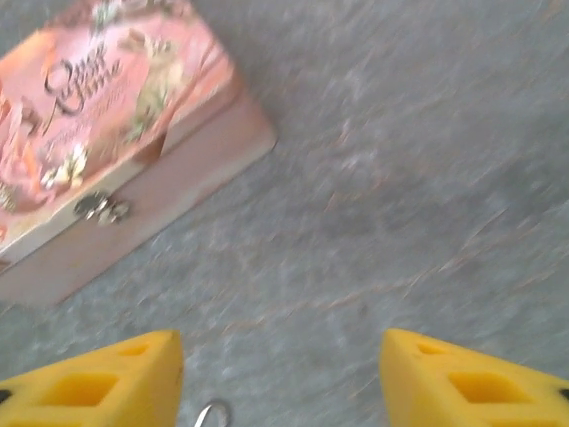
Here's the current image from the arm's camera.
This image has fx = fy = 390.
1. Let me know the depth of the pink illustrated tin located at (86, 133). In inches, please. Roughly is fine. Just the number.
10
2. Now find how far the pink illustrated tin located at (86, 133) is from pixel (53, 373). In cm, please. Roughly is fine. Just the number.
22
